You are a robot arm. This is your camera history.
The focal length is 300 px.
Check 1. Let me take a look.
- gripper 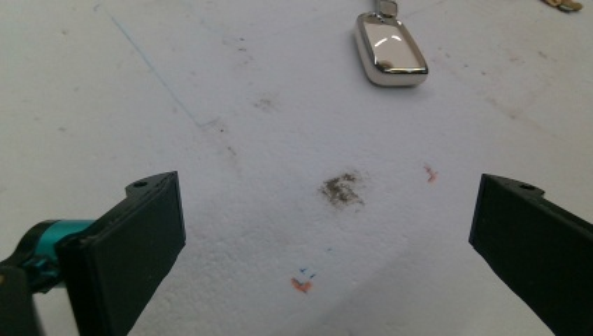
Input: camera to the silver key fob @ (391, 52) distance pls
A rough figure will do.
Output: 214 mm.
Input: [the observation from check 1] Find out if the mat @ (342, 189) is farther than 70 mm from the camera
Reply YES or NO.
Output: YES.
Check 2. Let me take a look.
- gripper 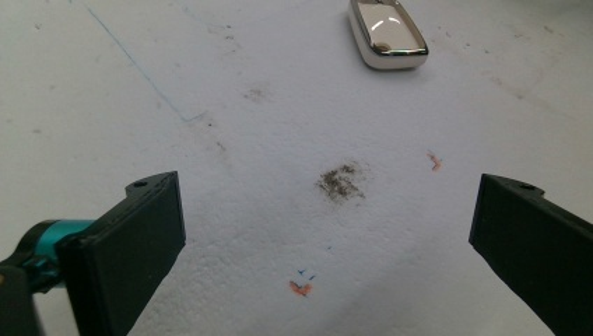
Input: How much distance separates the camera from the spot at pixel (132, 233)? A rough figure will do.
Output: 67 mm.
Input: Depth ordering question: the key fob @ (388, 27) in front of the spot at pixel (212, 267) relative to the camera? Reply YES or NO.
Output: NO.
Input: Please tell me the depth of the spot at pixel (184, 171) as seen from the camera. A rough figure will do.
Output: 150 mm.
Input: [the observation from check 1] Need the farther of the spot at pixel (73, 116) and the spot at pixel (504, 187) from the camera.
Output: The spot at pixel (73, 116).
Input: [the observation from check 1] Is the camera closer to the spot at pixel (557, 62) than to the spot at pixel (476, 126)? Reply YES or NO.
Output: NO.
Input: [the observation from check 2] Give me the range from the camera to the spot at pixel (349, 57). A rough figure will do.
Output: 206 mm.
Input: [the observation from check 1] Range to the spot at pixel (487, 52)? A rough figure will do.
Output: 256 mm.
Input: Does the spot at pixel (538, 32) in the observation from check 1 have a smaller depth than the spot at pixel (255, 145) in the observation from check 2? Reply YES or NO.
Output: NO.
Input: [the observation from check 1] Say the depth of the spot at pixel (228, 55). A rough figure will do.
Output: 214 mm.
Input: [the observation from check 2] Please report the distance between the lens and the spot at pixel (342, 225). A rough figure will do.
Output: 143 mm.
